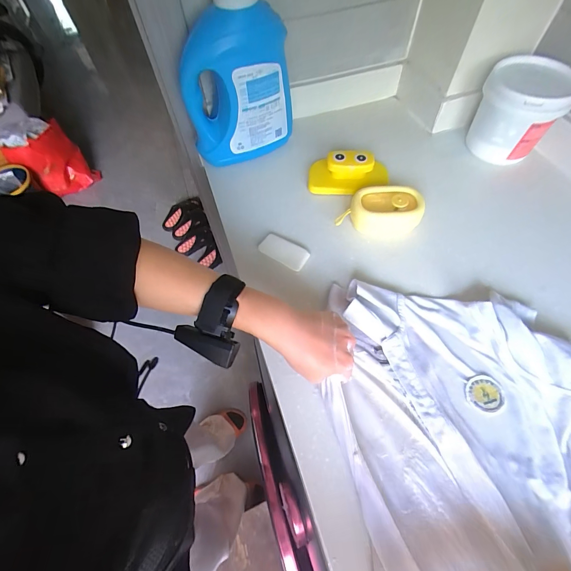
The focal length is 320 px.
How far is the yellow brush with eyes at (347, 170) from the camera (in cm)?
53.5
